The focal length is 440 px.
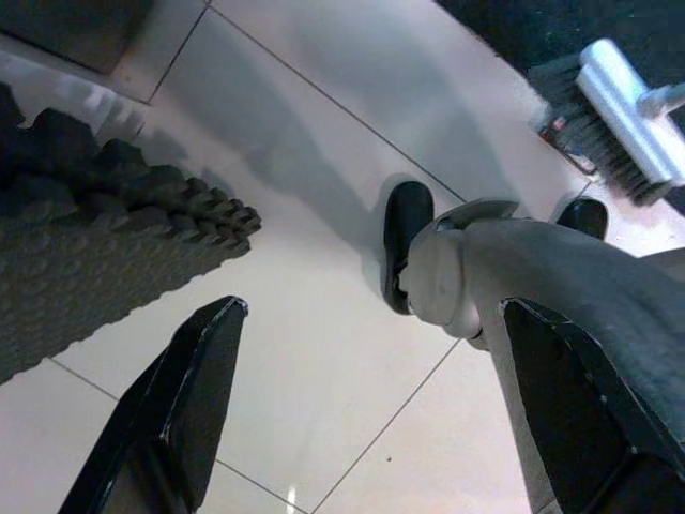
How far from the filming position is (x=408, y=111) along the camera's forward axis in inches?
23.38

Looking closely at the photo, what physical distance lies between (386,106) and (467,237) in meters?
0.35

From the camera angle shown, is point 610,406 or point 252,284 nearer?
point 610,406

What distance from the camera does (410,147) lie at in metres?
0.60

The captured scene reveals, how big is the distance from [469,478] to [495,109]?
58.2cm

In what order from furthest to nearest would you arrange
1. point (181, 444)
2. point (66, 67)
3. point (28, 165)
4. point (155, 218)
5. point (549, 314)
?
point (66, 67), point (155, 218), point (28, 165), point (549, 314), point (181, 444)

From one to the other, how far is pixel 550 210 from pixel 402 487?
1.649 feet

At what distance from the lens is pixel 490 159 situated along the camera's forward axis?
605 mm

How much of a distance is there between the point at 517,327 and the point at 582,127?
58.1cm

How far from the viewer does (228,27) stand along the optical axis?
22.44 inches

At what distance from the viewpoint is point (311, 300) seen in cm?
65.0

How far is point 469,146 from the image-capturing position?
60.3 cm

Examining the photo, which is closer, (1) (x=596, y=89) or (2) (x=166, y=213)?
(2) (x=166, y=213)

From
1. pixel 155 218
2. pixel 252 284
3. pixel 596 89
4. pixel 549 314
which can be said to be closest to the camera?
pixel 549 314

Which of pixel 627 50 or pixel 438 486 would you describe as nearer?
pixel 627 50

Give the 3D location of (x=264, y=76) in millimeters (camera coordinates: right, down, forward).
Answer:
(-109, -236, 582)

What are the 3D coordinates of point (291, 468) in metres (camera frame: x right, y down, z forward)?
(-0.090, 0.355, 0.713)

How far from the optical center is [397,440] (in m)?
0.70

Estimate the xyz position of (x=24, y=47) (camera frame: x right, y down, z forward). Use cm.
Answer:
(-29.7, -18.9, 40.1)

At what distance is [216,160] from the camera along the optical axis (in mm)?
609

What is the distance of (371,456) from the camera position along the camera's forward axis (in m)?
0.71

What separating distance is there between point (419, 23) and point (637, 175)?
36.3 centimetres

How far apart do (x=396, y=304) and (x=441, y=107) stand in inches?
11.03
